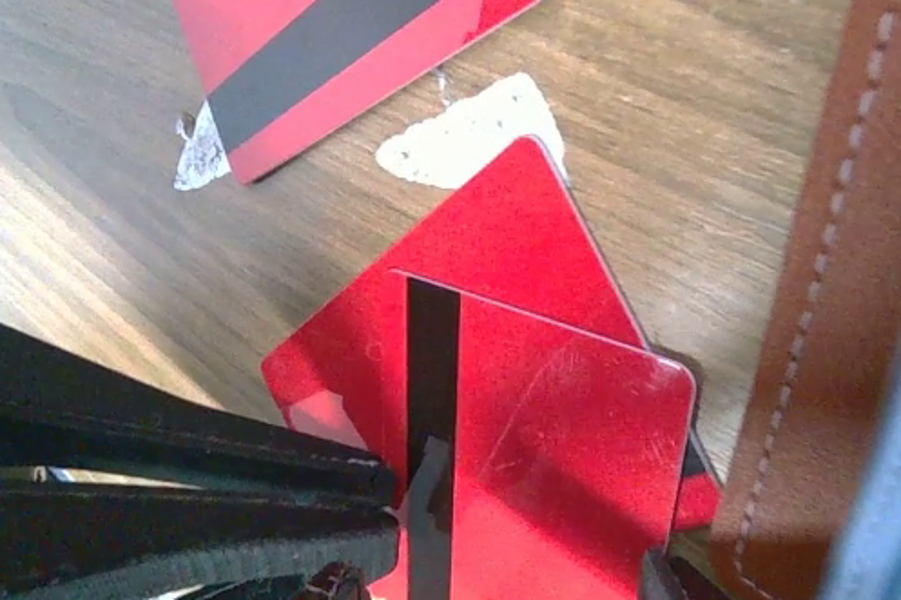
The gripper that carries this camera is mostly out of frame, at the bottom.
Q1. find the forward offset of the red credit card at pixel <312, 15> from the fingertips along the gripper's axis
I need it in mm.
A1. about 47 millimetres

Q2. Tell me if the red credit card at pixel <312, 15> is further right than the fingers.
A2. nope

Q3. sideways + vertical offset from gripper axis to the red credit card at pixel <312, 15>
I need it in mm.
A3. left: 29 millimetres and up: 71 millimetres

